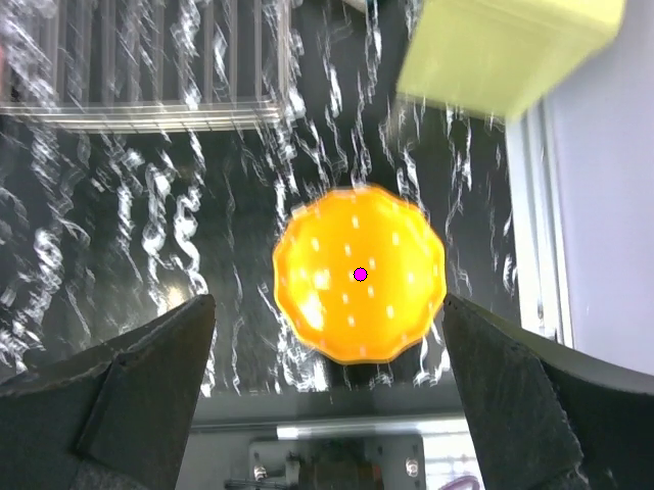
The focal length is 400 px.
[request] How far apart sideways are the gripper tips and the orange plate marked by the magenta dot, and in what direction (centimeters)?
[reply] Right 3.6cm
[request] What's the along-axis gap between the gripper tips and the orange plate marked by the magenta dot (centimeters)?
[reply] Around 19.6cm
